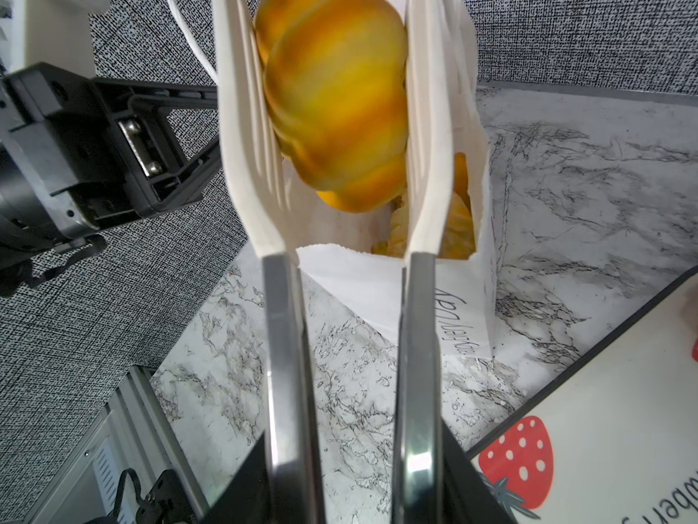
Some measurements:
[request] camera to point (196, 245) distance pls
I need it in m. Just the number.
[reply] 0.579
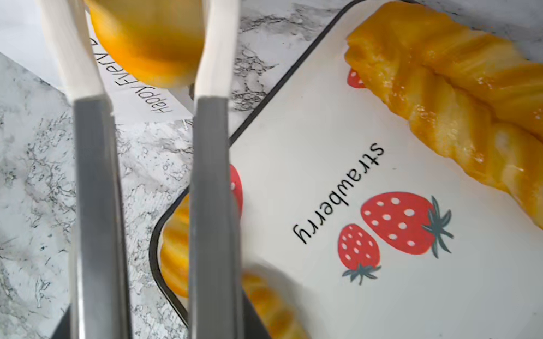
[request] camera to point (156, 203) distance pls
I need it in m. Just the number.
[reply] 0.392
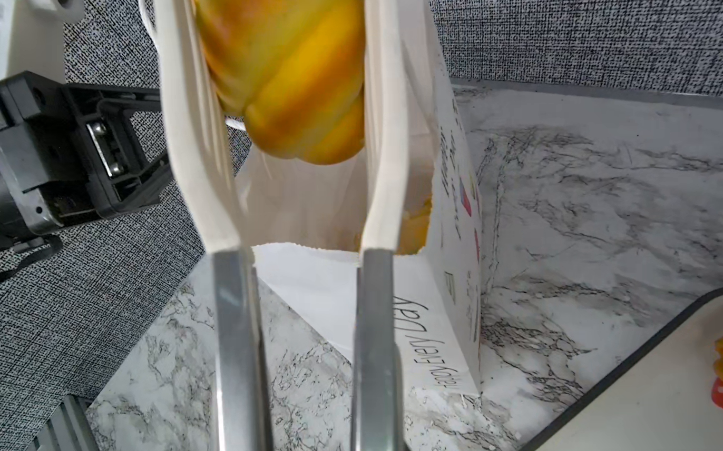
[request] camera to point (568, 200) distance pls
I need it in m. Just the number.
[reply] 0.412
